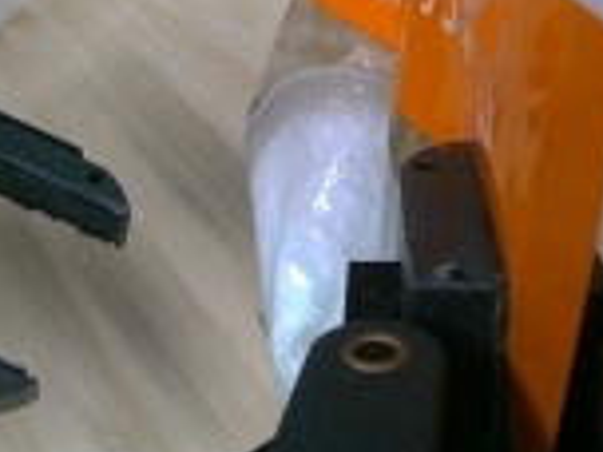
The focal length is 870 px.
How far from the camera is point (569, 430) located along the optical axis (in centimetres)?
7.9

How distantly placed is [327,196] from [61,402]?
132 millimetres

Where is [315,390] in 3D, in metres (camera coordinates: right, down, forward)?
(0.001, 0.013, 0.069)

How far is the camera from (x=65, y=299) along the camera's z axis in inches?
10.74

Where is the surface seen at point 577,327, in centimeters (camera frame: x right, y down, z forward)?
(2.2, 0.8, 6.8)

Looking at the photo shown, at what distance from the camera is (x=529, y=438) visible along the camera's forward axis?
7.6cm

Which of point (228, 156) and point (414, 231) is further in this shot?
point (228, 156)

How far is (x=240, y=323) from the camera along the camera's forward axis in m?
0.243

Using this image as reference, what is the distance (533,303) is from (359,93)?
9.2cm

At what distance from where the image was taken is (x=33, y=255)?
0.286m

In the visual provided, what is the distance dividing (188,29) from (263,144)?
0.476 ft

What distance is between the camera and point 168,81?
297mm

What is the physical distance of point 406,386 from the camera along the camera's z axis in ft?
0.223

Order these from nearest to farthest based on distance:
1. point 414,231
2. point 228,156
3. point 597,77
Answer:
point 597,77 → point 414,231 → point 228,156

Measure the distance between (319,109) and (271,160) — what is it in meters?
0.015

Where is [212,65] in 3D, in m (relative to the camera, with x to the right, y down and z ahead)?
(-0.029, -0.055, 0.292)

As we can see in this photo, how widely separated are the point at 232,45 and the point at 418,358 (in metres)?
0.235

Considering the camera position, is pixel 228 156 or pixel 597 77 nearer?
pixel 597 77

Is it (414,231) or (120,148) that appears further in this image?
(120,148)

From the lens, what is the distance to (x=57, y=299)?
27.4 centimetres

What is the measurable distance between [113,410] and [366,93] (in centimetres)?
13.5

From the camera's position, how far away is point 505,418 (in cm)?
7.9

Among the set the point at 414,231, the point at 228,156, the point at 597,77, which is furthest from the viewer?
the point at 228,156
